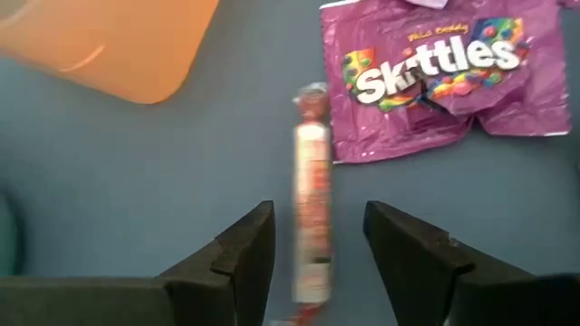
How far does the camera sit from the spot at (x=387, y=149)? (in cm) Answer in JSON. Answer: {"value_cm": 11.1}
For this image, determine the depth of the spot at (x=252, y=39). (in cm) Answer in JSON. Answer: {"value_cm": 13.7}
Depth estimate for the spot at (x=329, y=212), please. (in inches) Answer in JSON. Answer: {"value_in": 4.5}
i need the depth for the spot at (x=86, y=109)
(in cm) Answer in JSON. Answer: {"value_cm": 14.8}
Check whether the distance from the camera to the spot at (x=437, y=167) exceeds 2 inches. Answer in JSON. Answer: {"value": true}
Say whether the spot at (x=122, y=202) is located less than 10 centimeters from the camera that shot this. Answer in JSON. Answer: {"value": false}
